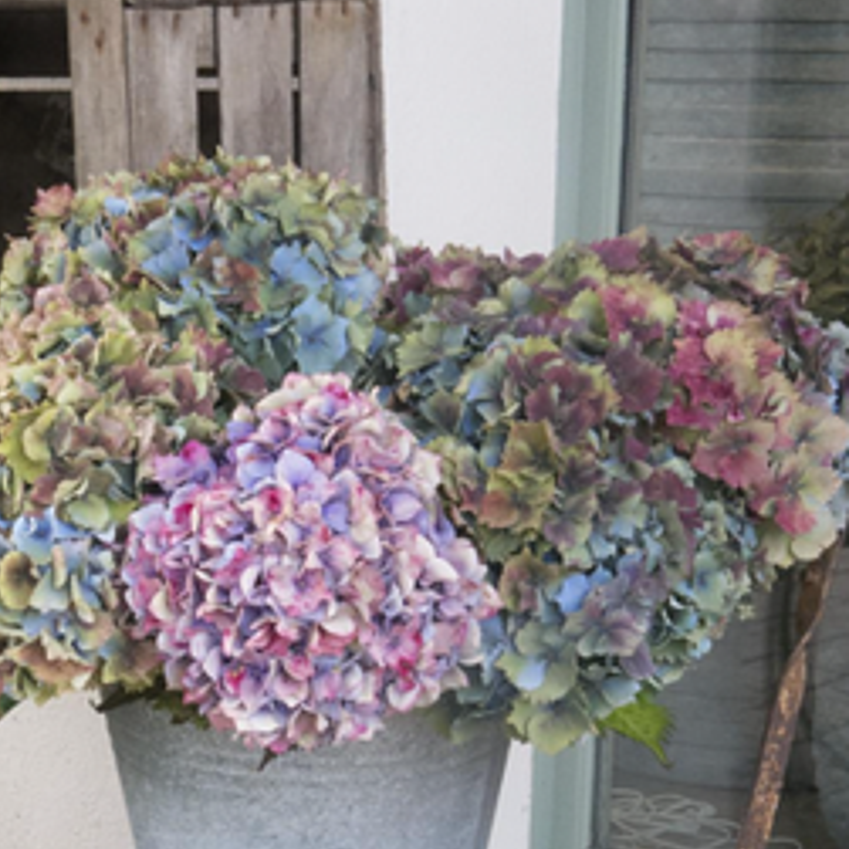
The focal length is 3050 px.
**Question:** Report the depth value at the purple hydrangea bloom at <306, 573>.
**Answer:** About 156.9 cm from the camera.

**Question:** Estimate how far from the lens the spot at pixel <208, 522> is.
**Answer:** Estimated at 157.9 cm.

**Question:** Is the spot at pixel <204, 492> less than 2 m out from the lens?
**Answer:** Yes

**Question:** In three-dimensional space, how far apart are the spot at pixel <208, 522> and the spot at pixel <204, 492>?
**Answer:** Roughly 2.2 cm in a straight line.

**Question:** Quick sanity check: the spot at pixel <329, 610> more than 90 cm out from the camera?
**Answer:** Yes

